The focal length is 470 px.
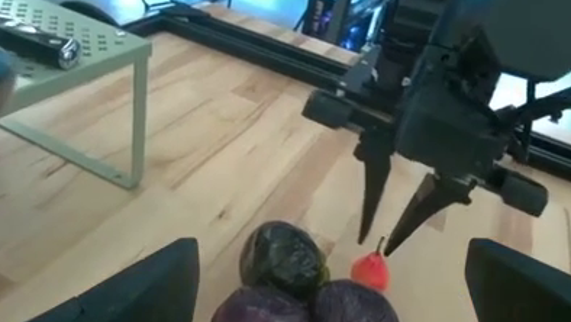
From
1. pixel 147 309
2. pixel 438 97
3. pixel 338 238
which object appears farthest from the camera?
pixel 338 238

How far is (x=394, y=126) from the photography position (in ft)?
1.116

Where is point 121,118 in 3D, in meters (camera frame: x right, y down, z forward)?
(-0.185, -0.048, 0.535)

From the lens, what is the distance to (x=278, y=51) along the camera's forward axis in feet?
2.456

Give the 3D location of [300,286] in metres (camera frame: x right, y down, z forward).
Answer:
(0.011, 0.087, 0.322)

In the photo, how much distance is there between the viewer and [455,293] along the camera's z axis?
0.399 m

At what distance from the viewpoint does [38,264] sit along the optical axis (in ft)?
1.142

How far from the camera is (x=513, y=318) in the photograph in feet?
0.280

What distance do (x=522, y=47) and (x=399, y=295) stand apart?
229mm

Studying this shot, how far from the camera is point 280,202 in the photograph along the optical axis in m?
0.462

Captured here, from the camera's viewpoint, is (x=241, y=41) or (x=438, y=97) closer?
(x=438, y=97)

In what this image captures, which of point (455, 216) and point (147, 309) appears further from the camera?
point (455, 216)

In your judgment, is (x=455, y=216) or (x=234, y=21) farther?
(x=234, y=21)

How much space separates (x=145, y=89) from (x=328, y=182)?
0.214 m

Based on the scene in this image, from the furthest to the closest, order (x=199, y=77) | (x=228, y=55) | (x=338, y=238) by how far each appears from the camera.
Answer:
(x=228, y=55) → (x=199, y=77) → (x=338, y=238)

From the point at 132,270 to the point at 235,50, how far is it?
2.238ft

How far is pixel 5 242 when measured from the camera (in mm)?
359

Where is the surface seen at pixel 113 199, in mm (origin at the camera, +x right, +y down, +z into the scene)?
(-153, 34, 421)

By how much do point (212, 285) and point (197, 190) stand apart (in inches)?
4.55

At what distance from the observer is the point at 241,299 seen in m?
0.294

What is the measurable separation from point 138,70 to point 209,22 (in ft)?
1.445

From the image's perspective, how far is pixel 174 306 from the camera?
0.289 ft
